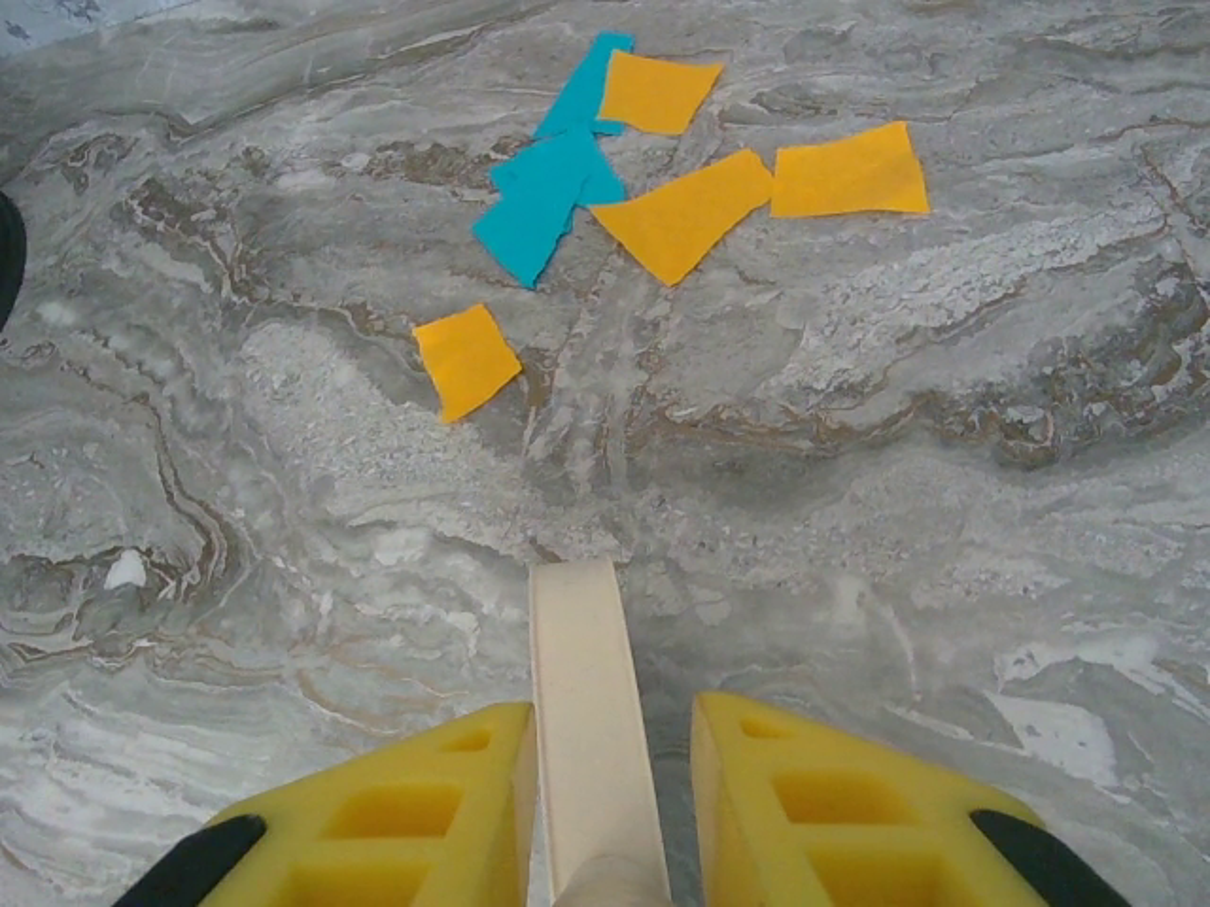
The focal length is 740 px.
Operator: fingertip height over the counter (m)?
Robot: 0.160
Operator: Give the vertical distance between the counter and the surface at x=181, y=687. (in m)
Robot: 0.000
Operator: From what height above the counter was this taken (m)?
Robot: 0.257
